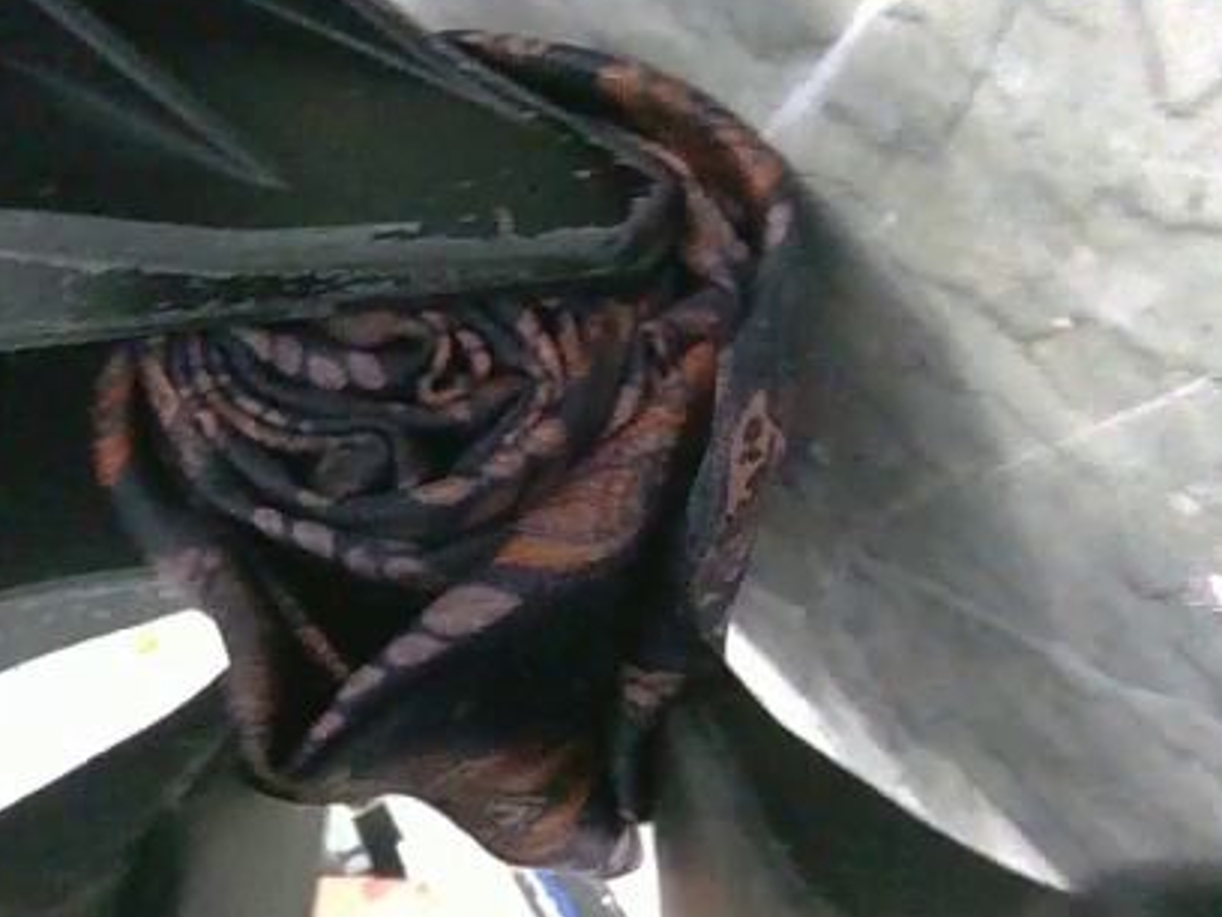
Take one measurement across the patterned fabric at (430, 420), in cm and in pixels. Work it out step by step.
Real span ≈ 5.5 cm
Endpoints: (176, 336), (753, 528)
Span in pixels = √((753 - 176)² + (528 - 336)²) = 608 px
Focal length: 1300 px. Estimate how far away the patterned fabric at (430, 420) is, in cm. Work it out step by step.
Distance from the camera = focal length · real span / span in pixels = 1300 · 5.5 / 608 = 11.8 cm
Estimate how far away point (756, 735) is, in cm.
10.4
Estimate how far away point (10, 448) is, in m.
0.161
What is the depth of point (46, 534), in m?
0.155
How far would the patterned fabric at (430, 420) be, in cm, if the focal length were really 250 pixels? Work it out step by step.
Distance from the camera = focal length · real span / span in pixels = 250 · 5.5 / 608 = 2.3 cm
